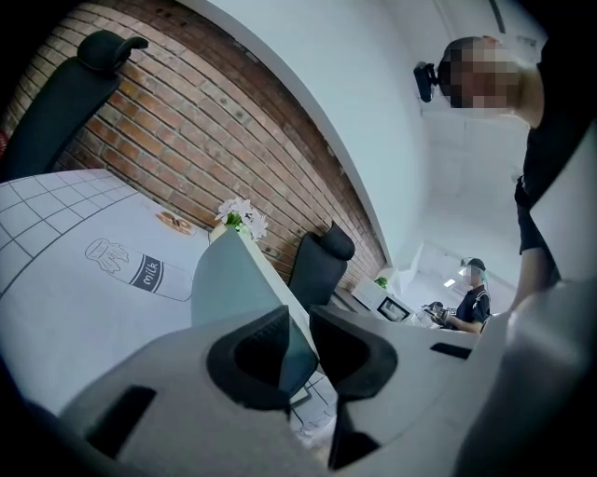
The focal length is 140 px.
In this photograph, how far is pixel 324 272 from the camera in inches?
34.33

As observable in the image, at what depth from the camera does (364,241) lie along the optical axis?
52.17 inches

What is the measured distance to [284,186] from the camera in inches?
26.33

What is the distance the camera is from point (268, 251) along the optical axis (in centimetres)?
75.9

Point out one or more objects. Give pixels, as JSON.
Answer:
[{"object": "person", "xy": [470, 293]}, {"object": "cover", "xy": [233, 279]}]

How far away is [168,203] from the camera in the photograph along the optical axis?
16.43 inches

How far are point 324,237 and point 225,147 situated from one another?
0.650 m

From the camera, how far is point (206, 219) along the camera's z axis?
52.7cm

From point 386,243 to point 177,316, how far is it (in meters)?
1.623

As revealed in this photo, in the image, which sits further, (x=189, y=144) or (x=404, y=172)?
(x=404, y=172)

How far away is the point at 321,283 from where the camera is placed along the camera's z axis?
873 millimetres

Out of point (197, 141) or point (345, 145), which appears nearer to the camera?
point (197, 141)

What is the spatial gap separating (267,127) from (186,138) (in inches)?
12.98

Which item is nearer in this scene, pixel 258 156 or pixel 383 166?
pixel 258 156

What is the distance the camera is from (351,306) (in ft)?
2.945

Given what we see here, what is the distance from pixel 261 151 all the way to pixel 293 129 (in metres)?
0.197

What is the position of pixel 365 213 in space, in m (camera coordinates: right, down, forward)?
(0.596, -0.198, 1.156)

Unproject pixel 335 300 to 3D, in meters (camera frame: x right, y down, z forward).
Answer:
(0.285, 0.486, 0.982)
